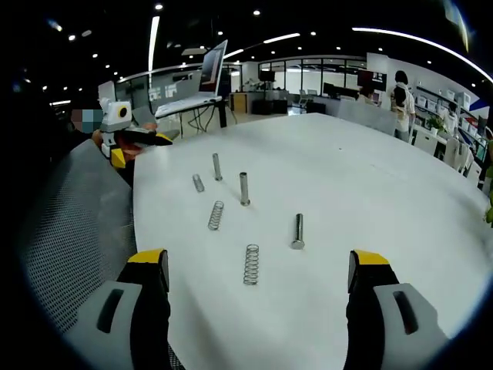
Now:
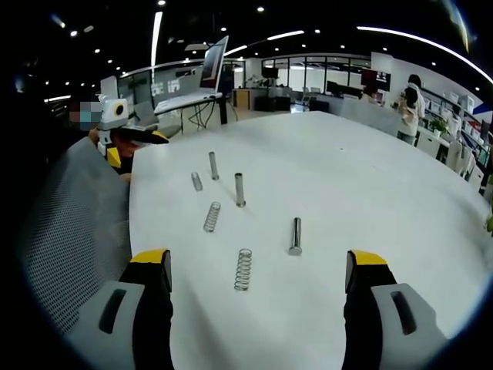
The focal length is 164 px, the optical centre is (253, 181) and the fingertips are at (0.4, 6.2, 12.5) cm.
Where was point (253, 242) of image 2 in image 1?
[258, 238]
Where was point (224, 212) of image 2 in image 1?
[228, 211]
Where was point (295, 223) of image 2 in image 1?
[297, 219]
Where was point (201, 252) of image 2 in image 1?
[206, 250]
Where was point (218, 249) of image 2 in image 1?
[222, 247]
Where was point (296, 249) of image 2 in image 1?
[298, 243]
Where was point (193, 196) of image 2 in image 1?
[195, 196]
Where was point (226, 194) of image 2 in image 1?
[229, 194]
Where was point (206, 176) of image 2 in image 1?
[208, 178]
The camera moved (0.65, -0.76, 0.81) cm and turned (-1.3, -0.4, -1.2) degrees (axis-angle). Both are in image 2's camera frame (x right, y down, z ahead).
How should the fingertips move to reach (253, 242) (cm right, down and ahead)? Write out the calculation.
In image 1: (258, 238)
Lens distortion: small
With the camera's turn undone = (258, 238) rotated by (1.3, 0.4, 1.2) degrees = (258, 234)
Shift in y = 234 - 242 = -8 px, too small to triangulate
Estimated depth: about 20.9 cm
Right of the camera: about 0.0 cm
Down from the camera: about 8.1 cm
From the fingertips = (right, down, depth) - fingertips = (0.0, 8.1, 20.9) - (0.4, 6.2, 12.5) = (-0.4, 1.9, 8.4) cm
Between the fingers? no
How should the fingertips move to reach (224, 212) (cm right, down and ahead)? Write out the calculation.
In image 1: (228, 211)
Lens distortion: small
With the camera's turn undone = (228, 211) rotated by (1.3, 0.4, 1.2) degrees = (229, 207)
Shift in x = 229 - 224 = 5 px, too small to triangulate
Estimated depth: about 25.8 cm
Right of the camera = (x - centre x) * depth / focal length = (224 - 253) * 25.8 / 164 = -4.6 cm
Down from the camera = (y - centre y) * depth / focal length = (212 - 181) * 25.8 / 164 = 4.9 cm
From the fingertips = (right, down, depth) - fingertips = (-4.6, 4.9, 25.8) - (0.4, 6.2, 12.5) = (-5.0, -1.3, 13.3) cm
Between the fingers? no
